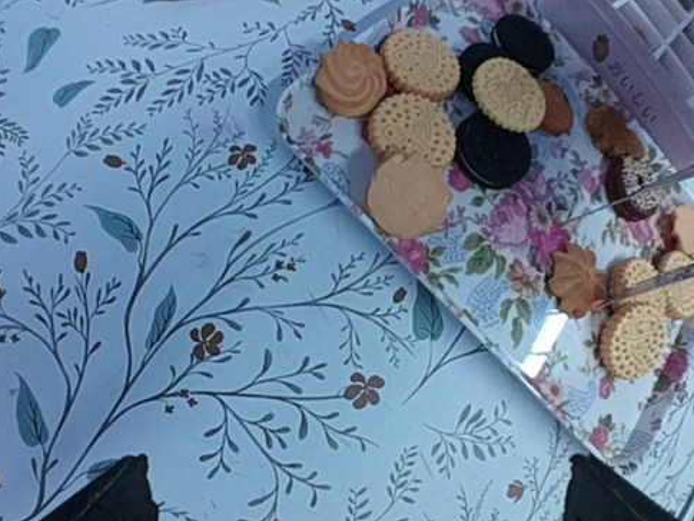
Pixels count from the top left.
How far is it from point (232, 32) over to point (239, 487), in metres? 0.231 metres.
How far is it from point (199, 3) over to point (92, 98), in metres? 0.083 metres.
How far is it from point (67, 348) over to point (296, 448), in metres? 0.112 metres.
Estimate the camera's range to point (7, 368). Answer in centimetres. 17.9 centimetres.
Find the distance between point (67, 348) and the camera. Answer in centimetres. 19.0 centimetres.
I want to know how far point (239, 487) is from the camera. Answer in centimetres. 19.8 centimetres.
